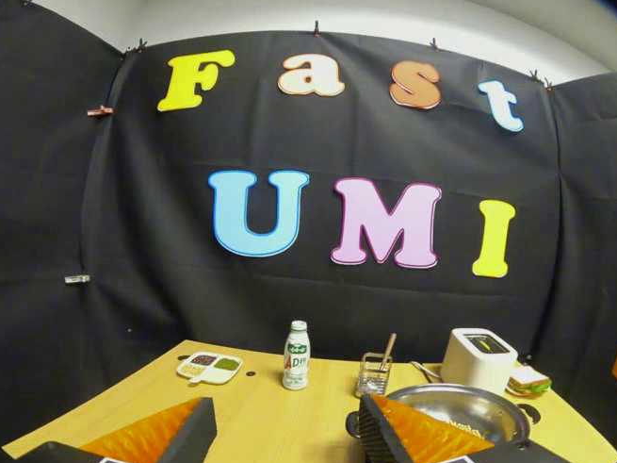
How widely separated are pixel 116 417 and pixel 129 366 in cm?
60.4

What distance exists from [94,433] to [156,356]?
0.61 m

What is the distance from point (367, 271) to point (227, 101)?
2.774 feet

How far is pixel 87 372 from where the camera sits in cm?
81.5

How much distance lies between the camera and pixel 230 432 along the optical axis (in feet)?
1.46

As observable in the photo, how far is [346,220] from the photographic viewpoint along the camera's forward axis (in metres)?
0.97

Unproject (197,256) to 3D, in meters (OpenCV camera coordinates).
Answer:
(-0.372, 0.088, 0.958)

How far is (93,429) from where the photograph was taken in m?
0.34

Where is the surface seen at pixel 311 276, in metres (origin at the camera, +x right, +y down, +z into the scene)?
(0.010, 0.165, 0.961)

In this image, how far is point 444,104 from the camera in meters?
0.96

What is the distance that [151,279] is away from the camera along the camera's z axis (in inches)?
37.19

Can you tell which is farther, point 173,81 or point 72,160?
point 173,81

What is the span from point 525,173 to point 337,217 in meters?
0.78

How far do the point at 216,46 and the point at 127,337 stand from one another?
1384 mm

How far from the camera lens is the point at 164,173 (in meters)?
0.99

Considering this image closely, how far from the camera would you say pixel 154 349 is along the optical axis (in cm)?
91.7

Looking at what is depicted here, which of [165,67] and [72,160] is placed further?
[165,67]

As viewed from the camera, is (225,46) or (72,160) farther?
(225,46)

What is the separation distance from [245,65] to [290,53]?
0.18m

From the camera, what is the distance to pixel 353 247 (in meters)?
0.96

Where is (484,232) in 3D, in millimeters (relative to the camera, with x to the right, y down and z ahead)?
(621, -13, 935)
